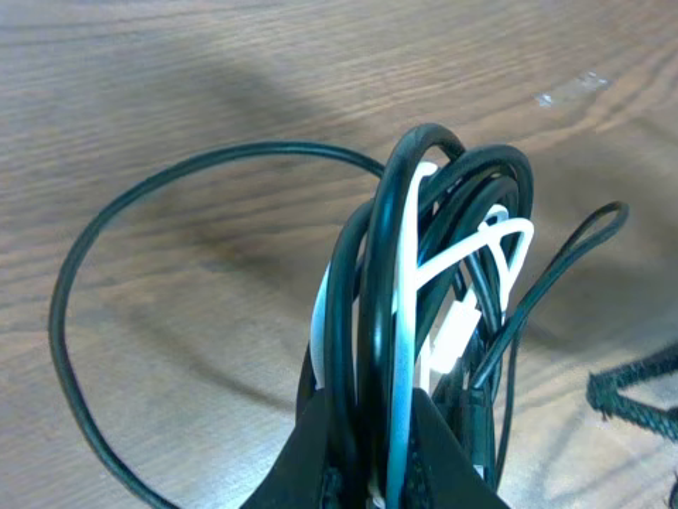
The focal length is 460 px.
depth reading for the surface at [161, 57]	0.34m
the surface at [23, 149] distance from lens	0.30m
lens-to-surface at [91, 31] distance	0.33m
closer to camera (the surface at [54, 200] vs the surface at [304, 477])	The surface at [304, 477]
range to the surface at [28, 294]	0.28m
